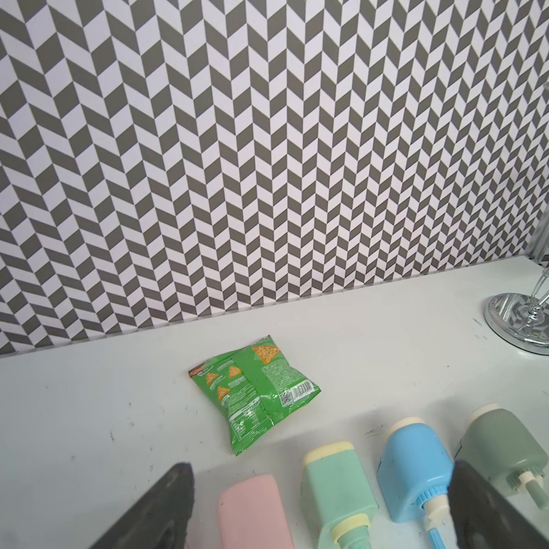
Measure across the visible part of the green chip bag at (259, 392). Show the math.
Real size ≈ 11.1 cm
Endpoints: (235, 350), (277, 422)
Size in the image = sqrt((277 - 235)^2 + (422 - 350)^2) = 83 px
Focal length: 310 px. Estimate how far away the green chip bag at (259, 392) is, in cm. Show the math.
Distance = focal length * real size / size in the image = 310 * 11.1 / 83 = 41.5 cm
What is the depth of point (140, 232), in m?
0.462
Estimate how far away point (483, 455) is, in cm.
32.3
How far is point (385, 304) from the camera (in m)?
0.618
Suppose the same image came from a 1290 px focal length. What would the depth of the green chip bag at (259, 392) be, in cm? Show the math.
Distance = focal length * real size / size in the image = 1290 * 11.1 / 83 = 172.5 cm
